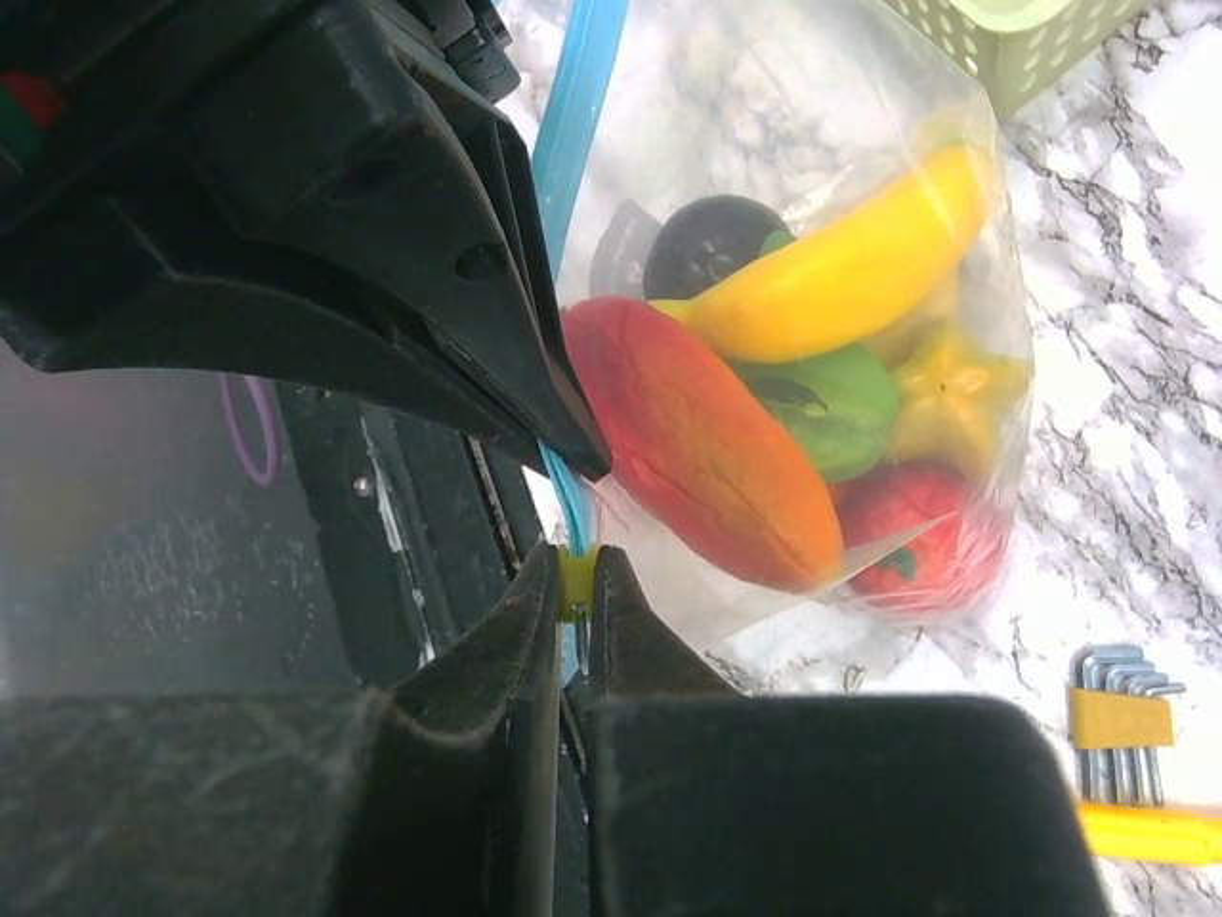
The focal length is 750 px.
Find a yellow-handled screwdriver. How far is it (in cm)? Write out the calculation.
Pixel: (1152, 835)
Edge pixels: (1148, 860), (1152, 809)
Size in pixels = √((1152 − 1148)² + (860 − 809)²) = 51 px
True size ≈ 1.8 cm
Distance = focal length × true size ÷ size in pixels = 750 × 1.8 ÷ 51 = 26.5 cm
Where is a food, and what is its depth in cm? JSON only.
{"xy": [673, 440], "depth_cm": 18.7}
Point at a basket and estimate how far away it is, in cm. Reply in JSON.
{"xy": [1016, 46], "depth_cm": 28.6}
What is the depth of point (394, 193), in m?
0.087
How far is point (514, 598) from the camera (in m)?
0.112
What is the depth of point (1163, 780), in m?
0.290
